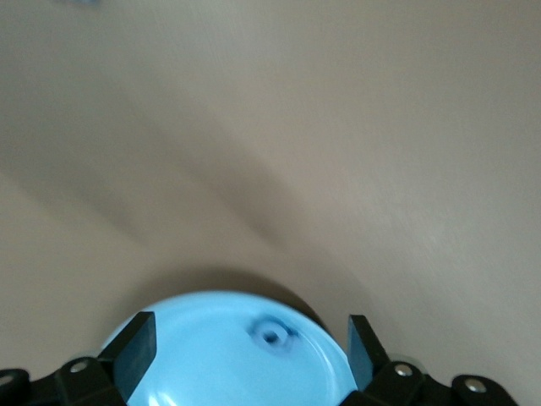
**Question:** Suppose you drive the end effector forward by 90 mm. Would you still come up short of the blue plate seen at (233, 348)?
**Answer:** No

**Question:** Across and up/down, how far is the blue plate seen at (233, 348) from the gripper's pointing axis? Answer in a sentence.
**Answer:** Move the gripper 1.9 cm to the left and 4.9 cm down.

